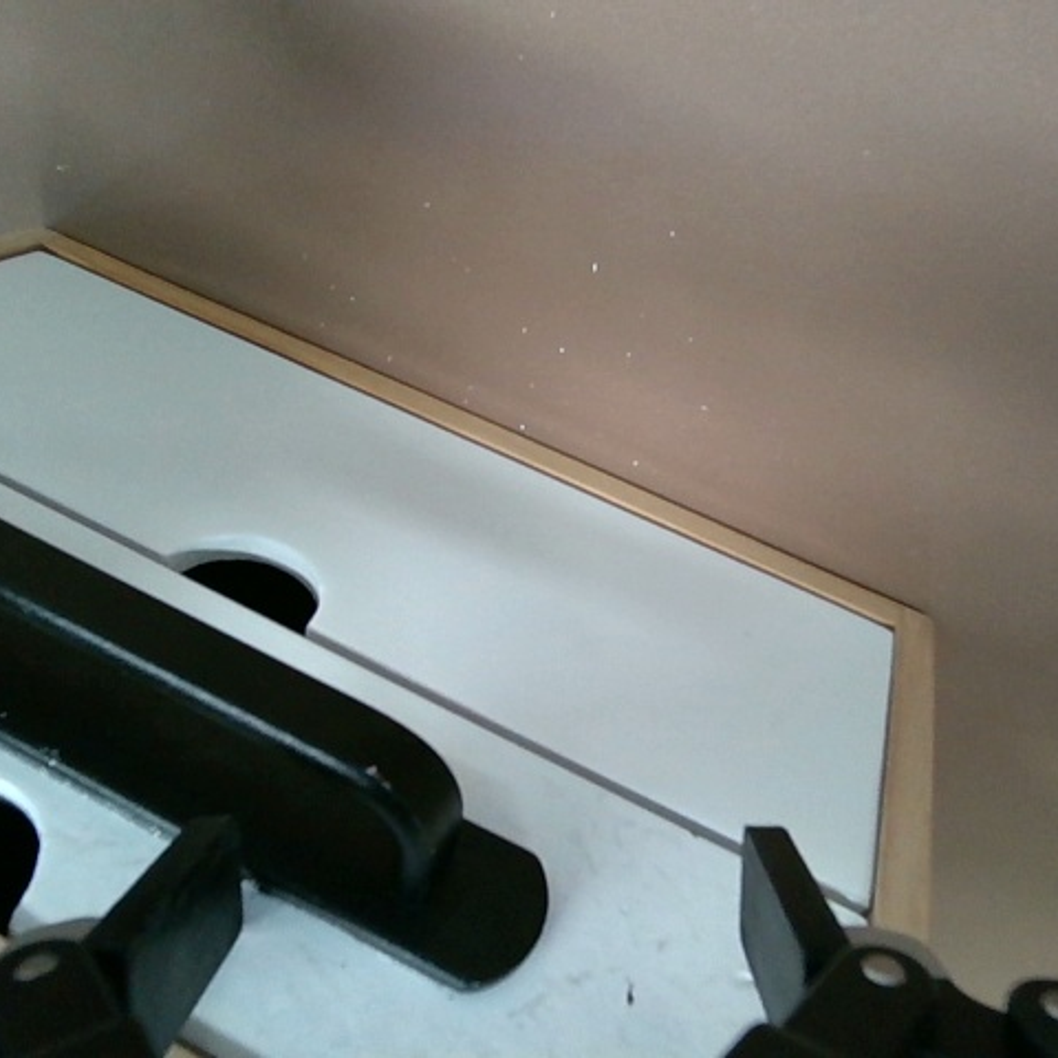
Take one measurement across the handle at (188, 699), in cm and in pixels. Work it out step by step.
Physical size: about 3.6 cm
Edges: (136, 802), (222, 633)
Size in pixels = sqrt((222 - 136)^2 + (802 - 633)^2) = 190 px
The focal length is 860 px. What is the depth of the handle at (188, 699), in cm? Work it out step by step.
Depth = focal length * physical size / size in pixels = 860 * 3.6 / 190 = 16.3 cm
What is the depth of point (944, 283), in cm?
21.5
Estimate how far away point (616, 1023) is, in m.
0.148
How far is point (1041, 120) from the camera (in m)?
0.191
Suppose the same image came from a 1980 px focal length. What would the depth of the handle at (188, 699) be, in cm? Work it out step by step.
Depth = focal length * physical size / size in pixels = 1980 * 3.6 / 190 = 37.5 cm
